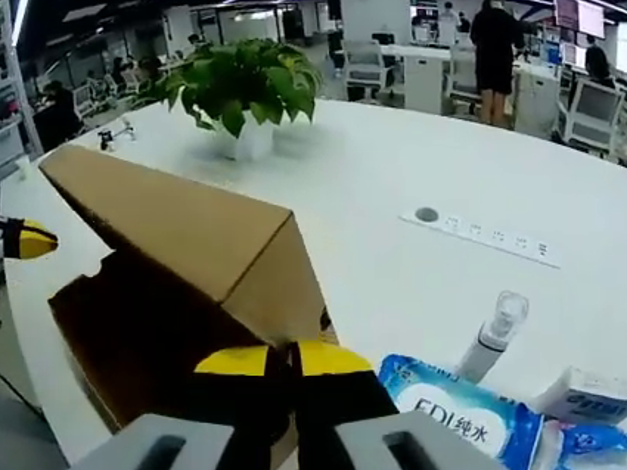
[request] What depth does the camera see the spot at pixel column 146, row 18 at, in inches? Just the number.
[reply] 181.4
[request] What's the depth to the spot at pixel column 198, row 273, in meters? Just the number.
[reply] 0.092
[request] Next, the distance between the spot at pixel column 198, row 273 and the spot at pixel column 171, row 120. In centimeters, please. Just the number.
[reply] 130.1
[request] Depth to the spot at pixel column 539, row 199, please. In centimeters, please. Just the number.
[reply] 50.5
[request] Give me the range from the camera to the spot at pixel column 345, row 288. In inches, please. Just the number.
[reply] 15.4
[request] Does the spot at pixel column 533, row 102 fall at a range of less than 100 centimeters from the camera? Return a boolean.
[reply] False
